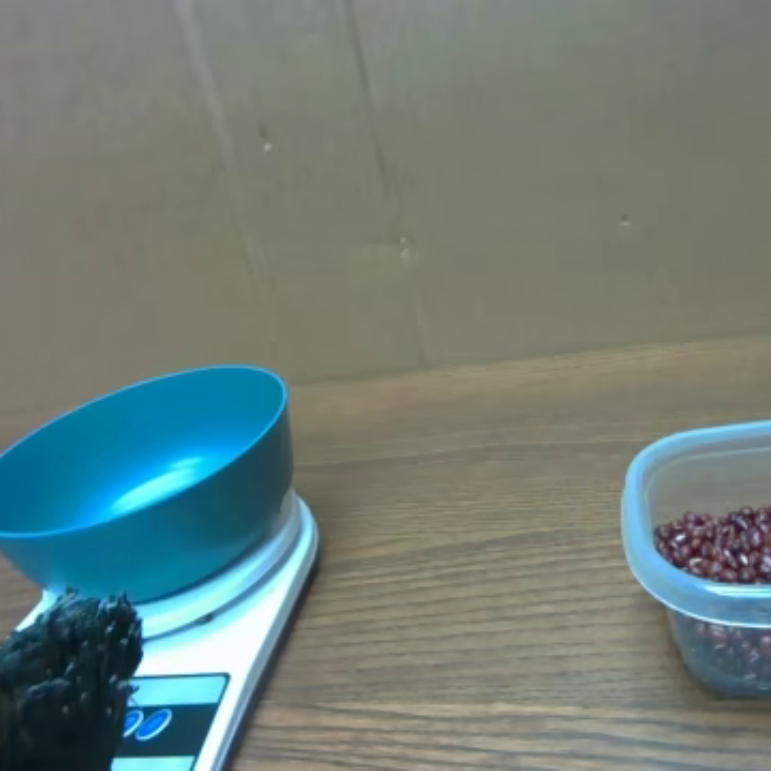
the blue bowl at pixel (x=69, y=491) vs the white scale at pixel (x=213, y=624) gripper proximity: white scale
